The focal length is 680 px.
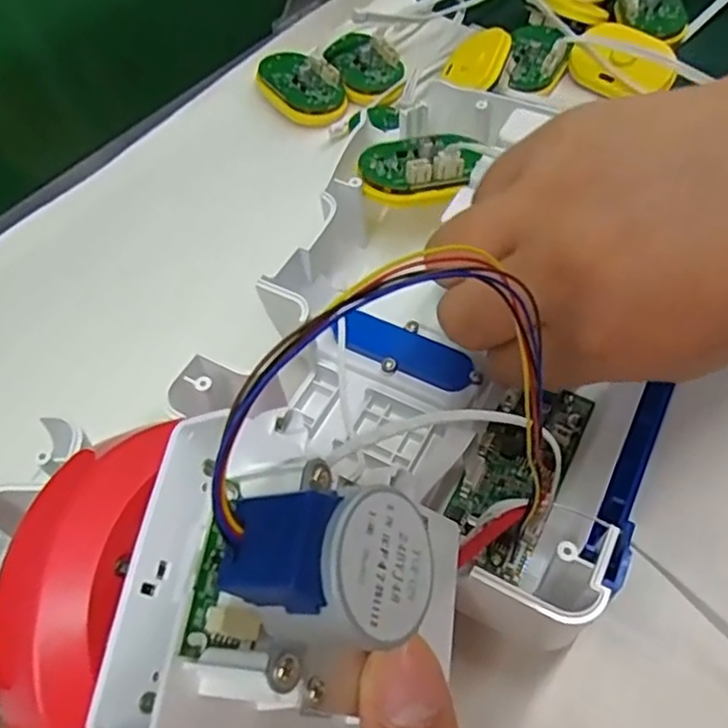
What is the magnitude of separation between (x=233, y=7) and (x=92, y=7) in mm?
258

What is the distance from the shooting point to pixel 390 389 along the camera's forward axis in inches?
9.47

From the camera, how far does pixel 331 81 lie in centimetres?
35.0

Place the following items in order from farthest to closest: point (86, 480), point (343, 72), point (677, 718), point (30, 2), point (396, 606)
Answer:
1. point (30, 2)
2. point (343, 72)
3. point (677, 718)
4. point (86, 480)
5. point (396, 606)

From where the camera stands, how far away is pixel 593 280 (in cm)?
15.9

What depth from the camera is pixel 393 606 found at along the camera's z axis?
10.1 cm

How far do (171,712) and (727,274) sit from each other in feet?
0.476

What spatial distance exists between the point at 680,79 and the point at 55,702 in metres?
0.351

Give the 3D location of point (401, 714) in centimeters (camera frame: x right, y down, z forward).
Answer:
(0.7, 6.2, 12.1)

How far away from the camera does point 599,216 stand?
158 millimetres

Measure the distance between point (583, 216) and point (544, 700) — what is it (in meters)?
0.143

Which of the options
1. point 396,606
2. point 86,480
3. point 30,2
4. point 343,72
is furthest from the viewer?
point 30,2

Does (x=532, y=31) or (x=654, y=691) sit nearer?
(x=654, y=691)

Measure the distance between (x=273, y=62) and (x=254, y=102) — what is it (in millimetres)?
29

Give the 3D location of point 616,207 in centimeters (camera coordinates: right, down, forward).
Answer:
(6.0, -3.7, 15.8)

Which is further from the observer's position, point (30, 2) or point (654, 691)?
point (30, 2)

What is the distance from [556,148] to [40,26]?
0.712 m

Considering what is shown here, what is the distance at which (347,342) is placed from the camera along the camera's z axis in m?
0.249

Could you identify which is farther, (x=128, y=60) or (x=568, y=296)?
(x=128, y=60)

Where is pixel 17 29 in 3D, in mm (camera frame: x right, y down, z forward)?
(-346, -335, 673)

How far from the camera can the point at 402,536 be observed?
0.106 metres

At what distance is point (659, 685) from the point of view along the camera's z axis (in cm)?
20.3

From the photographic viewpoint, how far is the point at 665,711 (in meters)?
0.201
